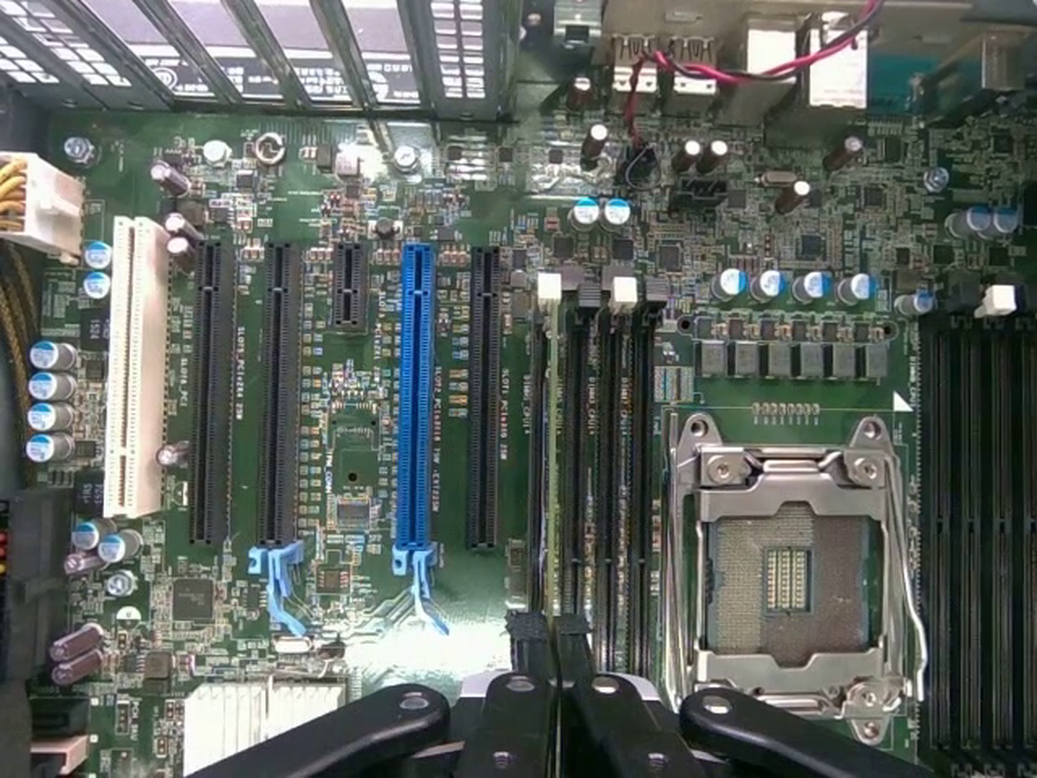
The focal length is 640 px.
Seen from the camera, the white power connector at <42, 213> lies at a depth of 17.6 centimetres.
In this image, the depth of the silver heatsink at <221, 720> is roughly 18.2 centimetres.
